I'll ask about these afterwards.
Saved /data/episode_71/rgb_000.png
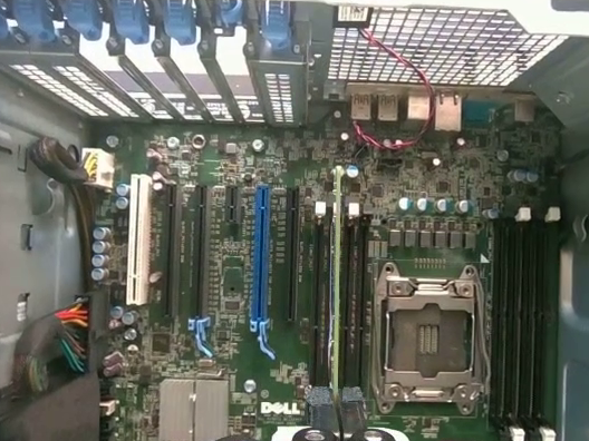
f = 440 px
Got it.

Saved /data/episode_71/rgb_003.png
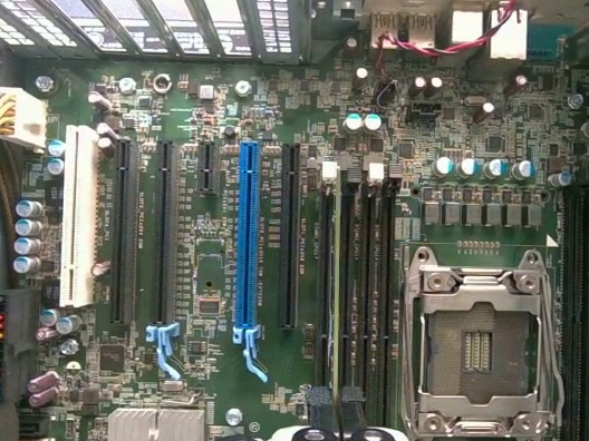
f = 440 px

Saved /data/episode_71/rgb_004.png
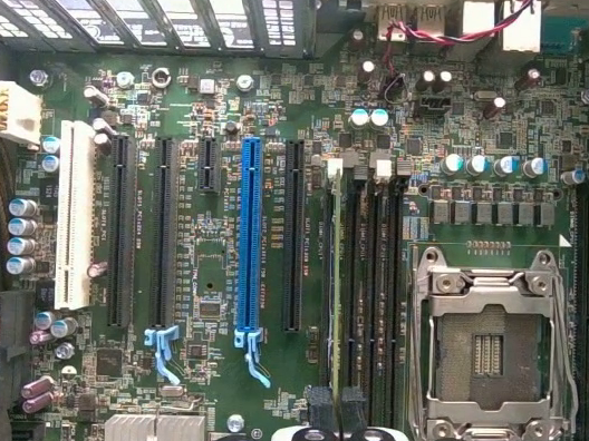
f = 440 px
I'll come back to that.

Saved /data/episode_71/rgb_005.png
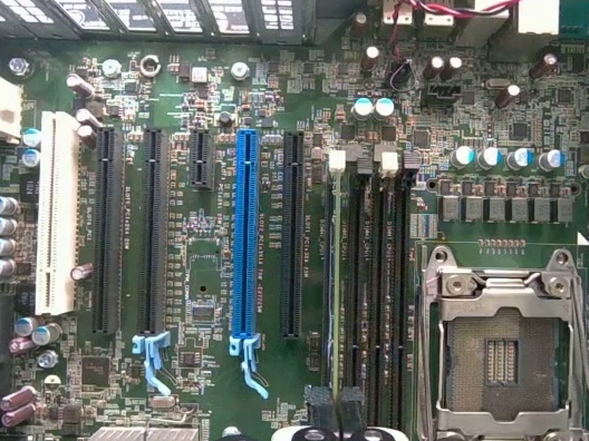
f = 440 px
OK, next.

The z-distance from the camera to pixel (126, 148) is 203mm.
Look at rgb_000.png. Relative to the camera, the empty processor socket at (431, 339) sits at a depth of 294mm.
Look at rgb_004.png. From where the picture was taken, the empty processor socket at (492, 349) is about 205mm away.
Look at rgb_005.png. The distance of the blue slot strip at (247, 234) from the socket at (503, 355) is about 127mm.
